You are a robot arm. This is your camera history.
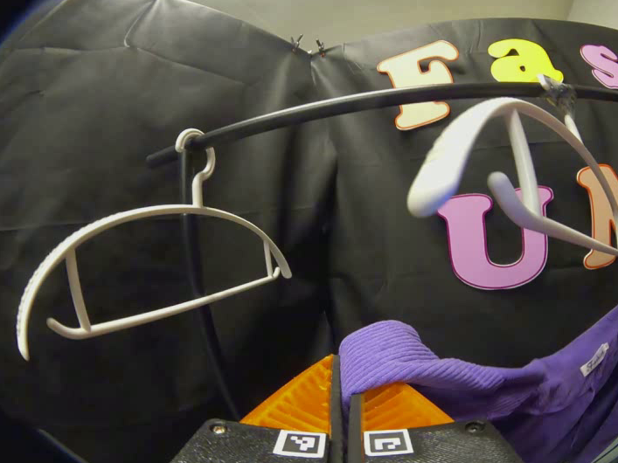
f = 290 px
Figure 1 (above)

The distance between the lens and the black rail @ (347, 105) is 21 cm.
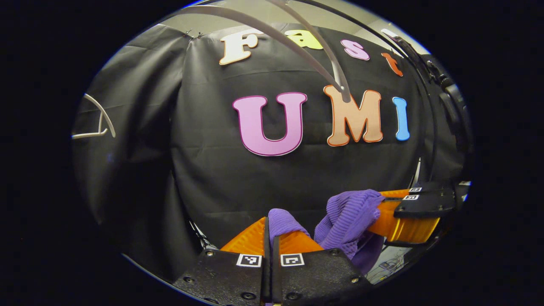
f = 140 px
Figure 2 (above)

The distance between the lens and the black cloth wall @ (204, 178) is 57 cm.
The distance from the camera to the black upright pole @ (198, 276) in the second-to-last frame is 25 cm.
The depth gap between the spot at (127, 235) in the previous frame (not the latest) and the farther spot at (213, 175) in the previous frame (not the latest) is 15 cm.
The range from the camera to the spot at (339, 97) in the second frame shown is 48 cm.
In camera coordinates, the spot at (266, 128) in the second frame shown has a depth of 55 cm.
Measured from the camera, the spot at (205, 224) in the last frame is 60 cm away.
